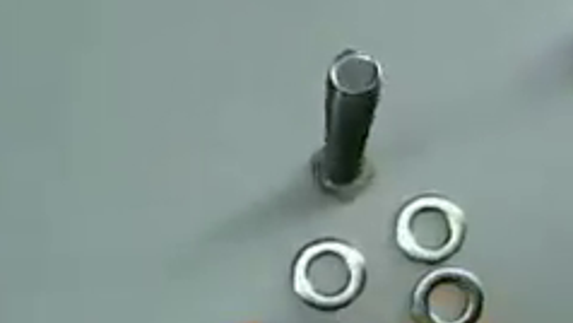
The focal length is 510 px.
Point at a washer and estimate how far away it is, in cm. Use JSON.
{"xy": [424, 206], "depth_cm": 13.7}
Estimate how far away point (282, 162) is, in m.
0.143
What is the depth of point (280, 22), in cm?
16.1
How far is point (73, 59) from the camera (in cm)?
15.8
